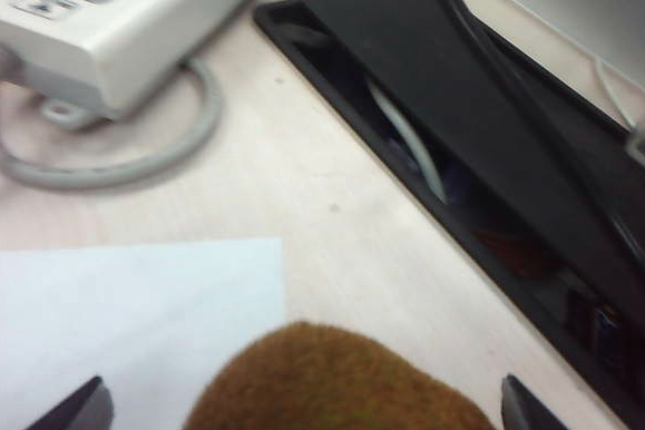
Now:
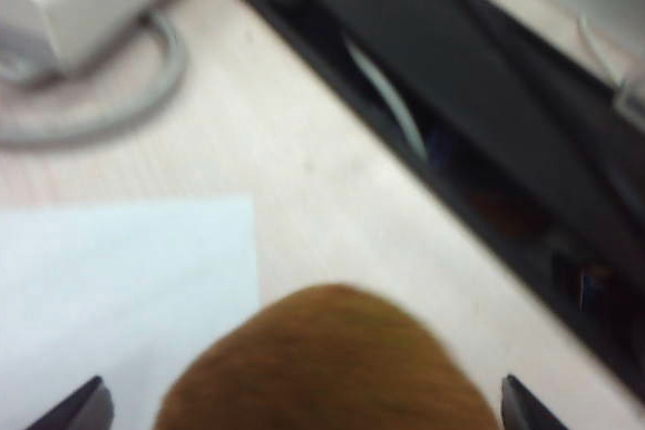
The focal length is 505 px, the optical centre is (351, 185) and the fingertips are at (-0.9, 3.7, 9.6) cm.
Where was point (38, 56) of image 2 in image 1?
[90, 105]
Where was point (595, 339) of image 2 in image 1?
[605, 383]
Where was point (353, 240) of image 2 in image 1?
[374, 280]
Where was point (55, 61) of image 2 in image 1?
[105, 110]
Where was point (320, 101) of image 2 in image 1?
[344, 144]
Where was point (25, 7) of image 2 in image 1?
[79, 60]
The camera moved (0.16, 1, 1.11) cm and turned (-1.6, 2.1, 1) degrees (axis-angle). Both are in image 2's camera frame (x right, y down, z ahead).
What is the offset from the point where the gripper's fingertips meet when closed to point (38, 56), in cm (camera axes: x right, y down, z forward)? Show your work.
Same point in image 1: (90, 105)
Lens distortion: small
With the camera's turn undone = (90, 105) rotated by (1.6, -2.1, -1) degrees = (63, 94)
Disparity in y = 94 − 56 = 38 px
Pixels from centre = 94 − 185 = -91 px
Depth = (focal length × move down − pixels from centre × move ahead) ÷ disparity = (505 × 1 − (-91) × 1.11) ÷ 38 = (505 − (-101.01)) ÷ 38 = 606.01 ÷ 38 = 15.9 cm
Right of the camera = (x − centre x) × depth ÷ focal length = (38 − 351) × 15.9 ÷ 505 = -9.9 cm
Down from the camera = (y − centre y) × depth ÷ focal length = (56 − 185) × 15.9 ÷ 505 = -4.1 cm
From the fingertips = (right, down, depth) − fingertips = (-9.9, -4.1, 15.9) − (-0.9, 3.7, 9.6) = (-9.0, -7.8, 6.3) cm
Would the fingertips close on that exact spot? no
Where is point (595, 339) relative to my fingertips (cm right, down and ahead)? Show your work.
Same point in image 1: (605, 383)
Lens distortion: small
With the camera's turn undone = (605, 383) rotated by (1.6, -2.1, -1) degrees = (583, 359)
Disparity in y = 359 − 339 = 20 px
Pixels from centre = 359 − 185 = 174 px
Depth = (focal length × move down − pixels from centre × move ahead) ÷ disparity = (505 × 1 − 174 × 1.11) ÷ 20 = (505 − 193.14) ÷ 20 = 311.86 ÷ 20 = 15.6 cm
Right of the camera = (x − centre x) × depth ÷ focal length = (595 − 351) × 15.6 ÷ 505 = 7.5 cm
Down from the camera = (y − centre y) × depth ÷ focal length = (339 − 185) × 15.6 ÷ 505 = 4.8 cm
From the fingertips = (right, down, depth) − fingertips = (7.5, 4.8, 15.6) − (-0.9, 3.7, 9.6) = (8.4, 1.1, 6.0) cm
Would the fingertips close on that exact spot? no
